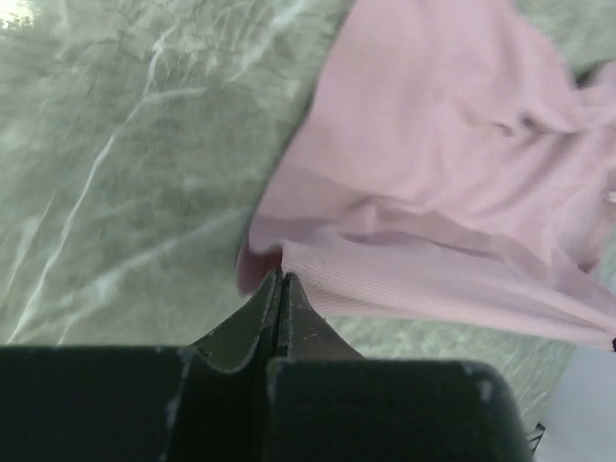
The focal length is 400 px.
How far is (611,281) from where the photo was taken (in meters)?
0.62

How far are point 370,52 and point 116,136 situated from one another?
0.489 feet

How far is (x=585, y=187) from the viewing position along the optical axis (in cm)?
42.3

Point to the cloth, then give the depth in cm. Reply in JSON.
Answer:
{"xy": [434, 171], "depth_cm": 28.4}

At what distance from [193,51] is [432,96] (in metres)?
0.16

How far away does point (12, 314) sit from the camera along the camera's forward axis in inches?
6.96

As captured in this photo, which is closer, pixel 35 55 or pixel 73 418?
pixel 73 418

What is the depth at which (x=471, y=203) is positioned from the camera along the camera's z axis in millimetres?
321

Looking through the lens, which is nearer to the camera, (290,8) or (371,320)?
(290,8)

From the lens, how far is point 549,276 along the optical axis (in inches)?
15.61

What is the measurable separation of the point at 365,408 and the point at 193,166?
0.609 ft

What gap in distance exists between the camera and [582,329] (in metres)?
0.33

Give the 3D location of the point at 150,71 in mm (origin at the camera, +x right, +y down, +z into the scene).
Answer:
(-70, -71, 174)

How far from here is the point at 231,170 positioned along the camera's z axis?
21.1 cm

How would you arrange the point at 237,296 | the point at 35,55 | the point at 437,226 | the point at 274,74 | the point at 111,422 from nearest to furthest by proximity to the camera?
the point at 111,422 < the point at 35,55 < the point at 274,74 < the point at 237,296 < the point at 437,226

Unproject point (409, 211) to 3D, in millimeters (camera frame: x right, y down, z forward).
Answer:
(73, -14, 285)

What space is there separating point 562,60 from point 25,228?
37.7cm

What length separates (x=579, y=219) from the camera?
0.47 meters
